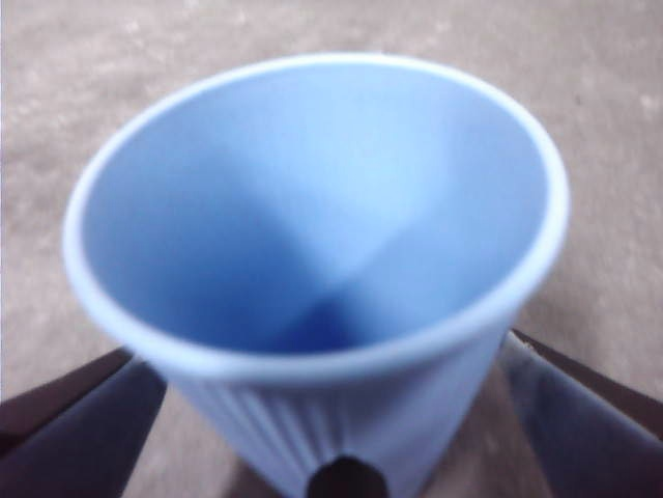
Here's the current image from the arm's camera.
Operator: Depth of the point at x=283, y=444 from the viewer in centimetres? No need to be exact. Digits only.
Robot: 8
Operator: Tell me the distance between the camera and the point at x=208, y=414. [centimetres] No need to be exact. Digits only.
Robot: 8
Operator: Tell me if the point at x=260, y=353 is beyond 20 cm from the camera. (Y/N)
Robot: N
Operator: depth of the point at x=579, y=209
[centimetres] No need to be exact. Digits only.
Robot: 22
Operator: How much distance separates the camera from the point at x=131, y=68 in centimetres? No need to be exact. Digits only.
Robot: 37
Operator: Give me the range from the camera to the point at x=49, y=400. [centimetres] No need to be exact. Digits only.
Robot: 9
